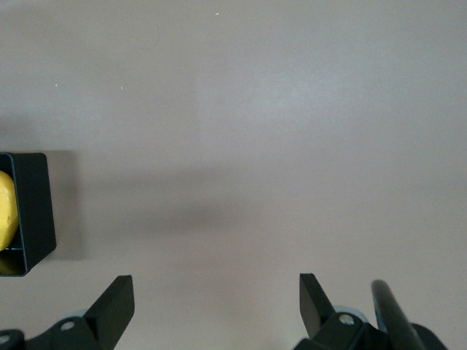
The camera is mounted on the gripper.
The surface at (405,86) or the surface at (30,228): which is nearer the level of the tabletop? The surface at (405,86).
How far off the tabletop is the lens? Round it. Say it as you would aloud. Fifty-nine centimetres.
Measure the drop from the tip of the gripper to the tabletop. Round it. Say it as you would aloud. Forty-four centimetres.
